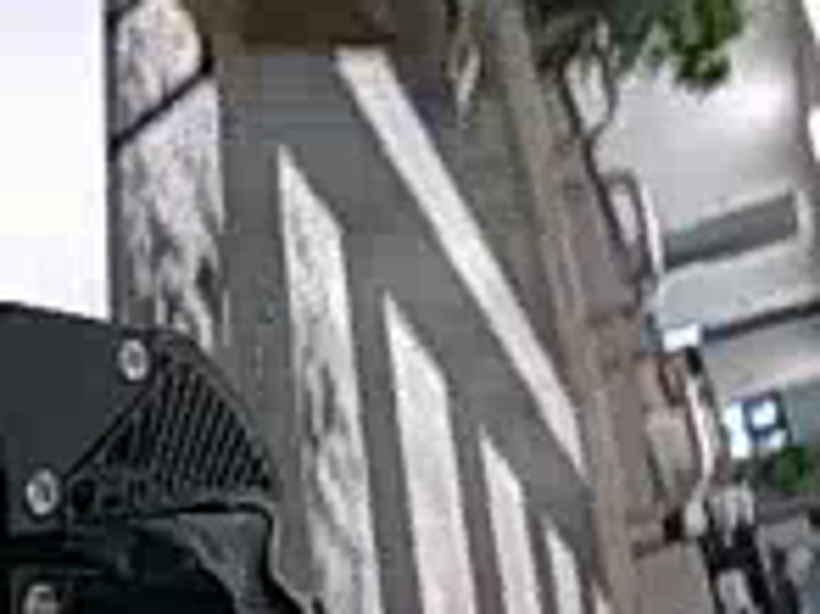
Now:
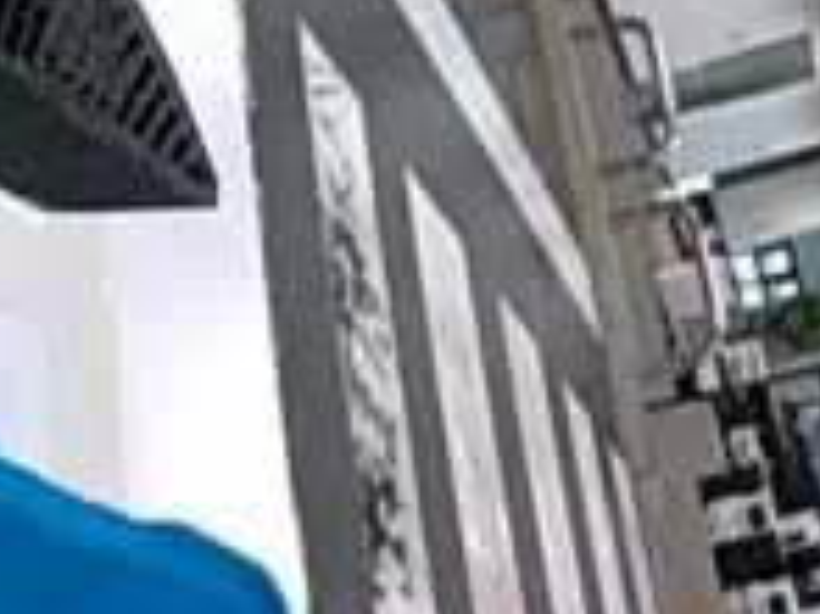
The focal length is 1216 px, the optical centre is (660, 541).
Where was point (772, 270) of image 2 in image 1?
[760, 422]
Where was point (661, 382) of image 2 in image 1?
[647, 526]
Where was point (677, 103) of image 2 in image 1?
[665, 258]
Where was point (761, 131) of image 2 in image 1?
[747, 287]
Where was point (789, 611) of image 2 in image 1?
out of view
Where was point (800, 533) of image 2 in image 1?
out of view
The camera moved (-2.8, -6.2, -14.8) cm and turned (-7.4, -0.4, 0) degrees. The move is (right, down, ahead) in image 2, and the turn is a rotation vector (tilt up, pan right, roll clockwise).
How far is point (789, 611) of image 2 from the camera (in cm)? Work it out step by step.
In image 1: out of view, so can't triangulate
Depth by eye ≈ 877.2 cm
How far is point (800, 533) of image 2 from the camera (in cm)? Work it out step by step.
In image 1: out of view, so can't triangulate
Depth by eye ≈ 868.9 cm
